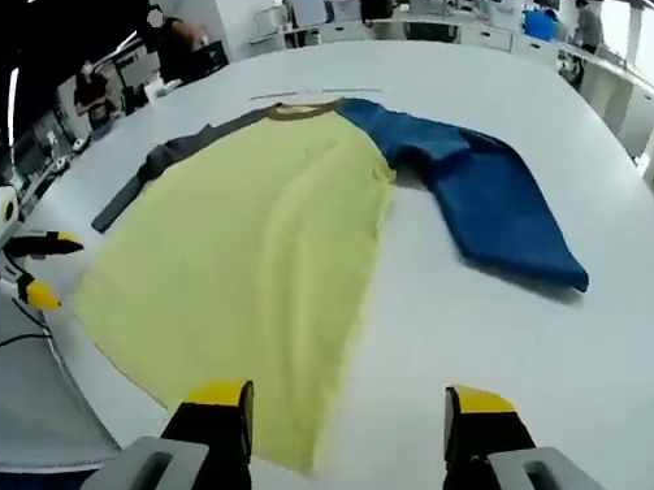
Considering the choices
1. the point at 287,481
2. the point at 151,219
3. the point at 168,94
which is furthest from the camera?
the point at 168,94

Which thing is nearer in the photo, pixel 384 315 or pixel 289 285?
pixel 384 315

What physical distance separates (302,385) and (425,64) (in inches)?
26.66

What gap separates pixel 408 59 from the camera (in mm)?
562

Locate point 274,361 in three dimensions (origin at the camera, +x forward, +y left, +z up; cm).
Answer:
(16.2, 3.4, -7.4)

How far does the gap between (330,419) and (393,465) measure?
45mm

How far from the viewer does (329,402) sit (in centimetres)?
13.9

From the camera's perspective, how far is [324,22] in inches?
71.73

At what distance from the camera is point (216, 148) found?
1.265 ft

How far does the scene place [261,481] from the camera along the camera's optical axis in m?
0.11

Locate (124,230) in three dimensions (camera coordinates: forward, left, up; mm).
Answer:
(312, 288, 24)

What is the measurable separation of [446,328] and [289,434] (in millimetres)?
115

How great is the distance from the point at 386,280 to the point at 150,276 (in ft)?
0.75

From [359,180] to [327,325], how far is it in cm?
14.6

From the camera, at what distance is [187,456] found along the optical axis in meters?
0.05

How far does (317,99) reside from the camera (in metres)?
0.44

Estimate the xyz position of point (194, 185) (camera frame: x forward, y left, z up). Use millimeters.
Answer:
(329, 176, 80)

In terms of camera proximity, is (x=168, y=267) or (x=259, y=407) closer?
(x=259, y=407)

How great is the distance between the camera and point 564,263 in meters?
0.14

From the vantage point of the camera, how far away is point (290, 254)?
0.22m

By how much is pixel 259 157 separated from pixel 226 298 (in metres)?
0.20

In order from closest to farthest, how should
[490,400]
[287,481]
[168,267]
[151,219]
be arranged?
[490,400], [287,481], [168,267], [151,219]

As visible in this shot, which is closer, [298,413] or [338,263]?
[298,413]
